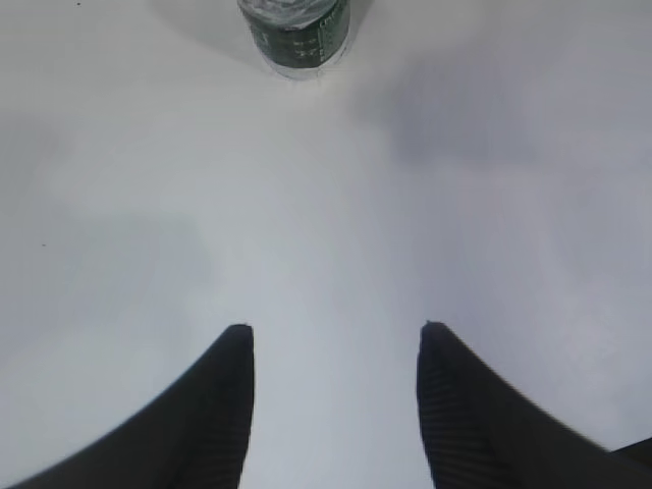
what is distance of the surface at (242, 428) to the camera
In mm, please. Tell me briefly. About 106 mm.
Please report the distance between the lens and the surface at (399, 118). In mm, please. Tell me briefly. Looks like 320 mm.
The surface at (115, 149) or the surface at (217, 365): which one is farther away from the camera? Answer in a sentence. The surface at (115, 149) is the more distant one.
